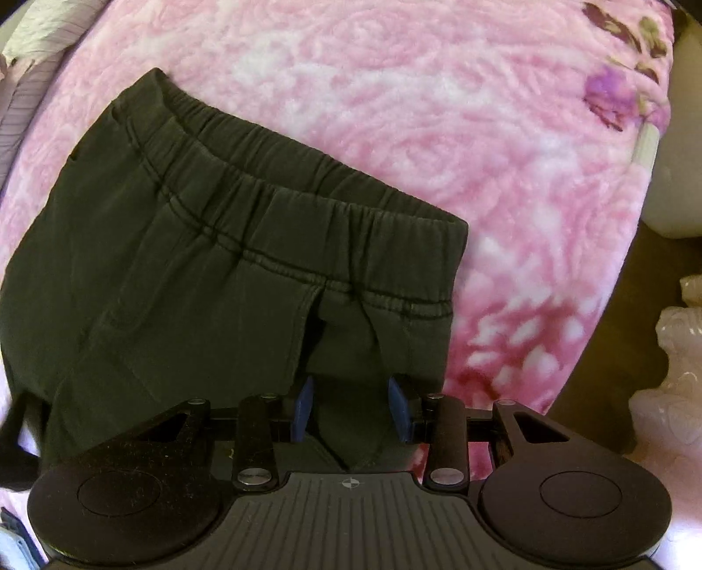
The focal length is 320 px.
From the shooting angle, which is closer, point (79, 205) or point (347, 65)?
point (347, 65)

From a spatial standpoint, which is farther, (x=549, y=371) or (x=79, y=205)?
(x=79, y=205)

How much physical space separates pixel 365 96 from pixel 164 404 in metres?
0.25

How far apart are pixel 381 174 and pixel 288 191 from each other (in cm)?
5.6

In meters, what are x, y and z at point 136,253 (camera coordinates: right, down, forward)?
(-0.157, -0.035, 0.207)

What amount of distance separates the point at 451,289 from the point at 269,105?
18.3 centimetres

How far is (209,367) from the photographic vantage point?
18.7 cm

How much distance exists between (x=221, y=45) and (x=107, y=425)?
34.3cm

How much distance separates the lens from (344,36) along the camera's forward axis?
19.3cm

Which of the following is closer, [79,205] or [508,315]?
[508,315]

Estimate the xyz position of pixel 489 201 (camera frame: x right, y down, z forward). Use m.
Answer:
(0.082, -0.057, 0.170)

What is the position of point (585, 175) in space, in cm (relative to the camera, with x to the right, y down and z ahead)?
(15.1, -8.0, 15.7)

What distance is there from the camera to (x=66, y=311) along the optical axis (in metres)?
0.23

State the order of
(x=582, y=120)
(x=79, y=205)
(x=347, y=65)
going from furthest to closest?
(x=79, y=205) → (x=347, y=65) → (x=582, y=120)

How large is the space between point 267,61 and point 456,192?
7.40 inches

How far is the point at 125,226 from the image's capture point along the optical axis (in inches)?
8.34

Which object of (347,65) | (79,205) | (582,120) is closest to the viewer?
(582,120)

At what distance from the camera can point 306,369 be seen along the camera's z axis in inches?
6.76

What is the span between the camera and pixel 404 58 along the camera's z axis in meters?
0.18

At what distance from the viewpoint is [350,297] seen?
6.57 inches

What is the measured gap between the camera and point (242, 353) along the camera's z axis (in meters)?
0.18

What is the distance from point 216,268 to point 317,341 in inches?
3.05

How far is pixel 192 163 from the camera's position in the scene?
7.76 inches
